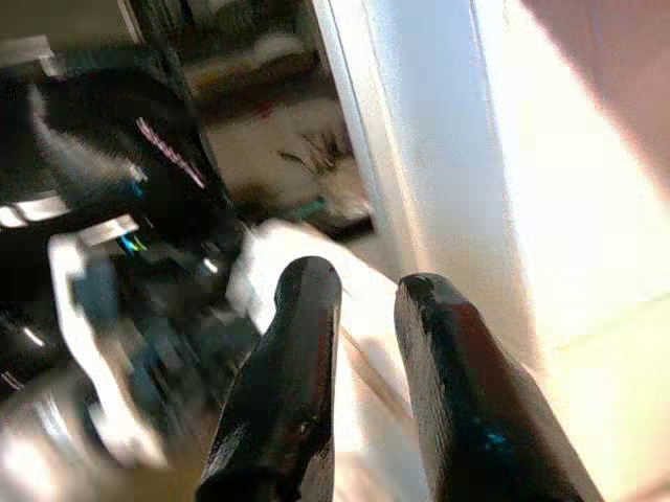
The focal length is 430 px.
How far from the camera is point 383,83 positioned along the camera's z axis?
34.9 cm

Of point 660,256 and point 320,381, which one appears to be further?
point 660,256

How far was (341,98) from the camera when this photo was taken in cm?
37.0

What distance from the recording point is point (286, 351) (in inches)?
2.56

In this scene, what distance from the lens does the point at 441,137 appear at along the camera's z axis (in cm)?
30.6

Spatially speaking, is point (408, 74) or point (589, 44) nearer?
point (589, 44)

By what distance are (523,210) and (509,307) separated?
73mm

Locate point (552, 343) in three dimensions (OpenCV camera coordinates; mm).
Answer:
(149, 66, 286)

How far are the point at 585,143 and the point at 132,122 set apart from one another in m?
0.608

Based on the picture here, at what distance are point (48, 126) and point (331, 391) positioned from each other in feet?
2.303

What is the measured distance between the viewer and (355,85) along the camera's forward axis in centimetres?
35.4

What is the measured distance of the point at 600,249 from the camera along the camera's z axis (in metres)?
0.284

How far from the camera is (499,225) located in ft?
0.907

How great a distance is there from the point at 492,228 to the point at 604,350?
0.409 ft

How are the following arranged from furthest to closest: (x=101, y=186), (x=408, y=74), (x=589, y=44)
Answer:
(x=101, y=186)
(x=408, y=74)
(x=589, y=44)

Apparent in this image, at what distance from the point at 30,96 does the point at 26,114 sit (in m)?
0.026

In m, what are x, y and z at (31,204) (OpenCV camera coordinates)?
(-0.442, -0.063, 0.611)

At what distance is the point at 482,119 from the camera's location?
0.854 ft

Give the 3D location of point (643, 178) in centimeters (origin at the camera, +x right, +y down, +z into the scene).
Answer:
(21.0, -4.7, 28.4)

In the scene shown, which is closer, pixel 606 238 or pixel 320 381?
pixel 320 381

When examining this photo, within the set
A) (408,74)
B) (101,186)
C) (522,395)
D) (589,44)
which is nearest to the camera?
(522,395)

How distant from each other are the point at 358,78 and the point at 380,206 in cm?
11.7

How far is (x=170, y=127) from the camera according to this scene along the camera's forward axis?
0.664 meters
